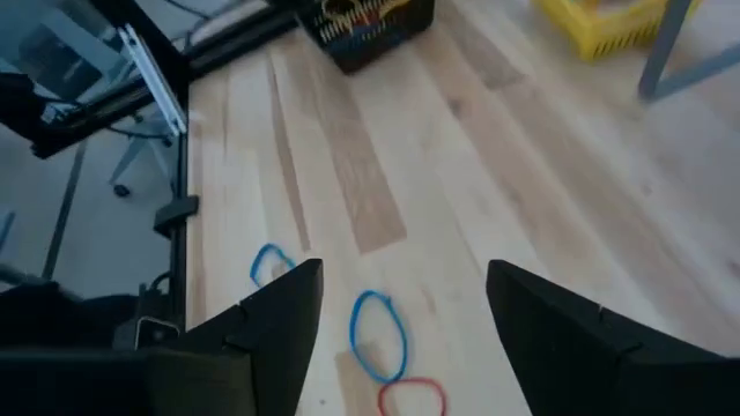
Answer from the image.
Q: Where should a robot be, right or left of the yellow basket near (x=605, y=32), to pull it away from the side edge of the picture it's nearest?
Options: right | left
A: left
Q: Pulling the yellow basket near (x=605, y=32) toward the side edge of the photo it's farthest from: right or left?
Options: right | left
A: left
